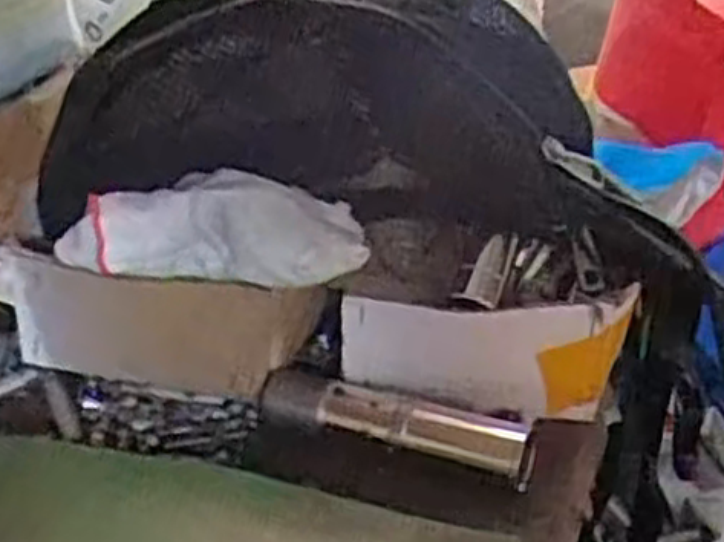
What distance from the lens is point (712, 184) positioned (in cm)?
86.1

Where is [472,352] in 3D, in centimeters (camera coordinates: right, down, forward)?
(5.0, 3.7, 48.9)

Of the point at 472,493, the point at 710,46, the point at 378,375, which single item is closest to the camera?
the point at 472,493

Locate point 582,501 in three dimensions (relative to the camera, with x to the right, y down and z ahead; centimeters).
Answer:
(9.4, 9.8, 46.0)

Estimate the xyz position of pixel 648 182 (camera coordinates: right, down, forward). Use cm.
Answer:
(22.4, -6.9, 84.0)

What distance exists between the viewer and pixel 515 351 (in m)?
0.49

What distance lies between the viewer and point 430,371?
0.50 meters

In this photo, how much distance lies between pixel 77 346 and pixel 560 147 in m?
0.24

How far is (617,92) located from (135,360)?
587 mm

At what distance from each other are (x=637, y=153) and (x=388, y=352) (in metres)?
0.38

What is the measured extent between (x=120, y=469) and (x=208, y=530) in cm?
5.2

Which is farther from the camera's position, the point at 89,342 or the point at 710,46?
the point at 710,46

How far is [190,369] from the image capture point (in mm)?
508

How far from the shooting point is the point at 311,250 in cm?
46.1

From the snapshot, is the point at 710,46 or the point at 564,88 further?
the point at 710,46

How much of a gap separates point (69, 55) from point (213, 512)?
260 mm

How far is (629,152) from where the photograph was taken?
80.0 cm

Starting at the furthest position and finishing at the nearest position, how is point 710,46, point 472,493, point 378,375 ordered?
point 710,46 > point 378,375 > point 472,493

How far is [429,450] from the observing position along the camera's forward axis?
471mm

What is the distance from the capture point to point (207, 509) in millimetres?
446

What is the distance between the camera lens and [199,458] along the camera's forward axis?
47.3 cm

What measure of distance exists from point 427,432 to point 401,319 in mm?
51
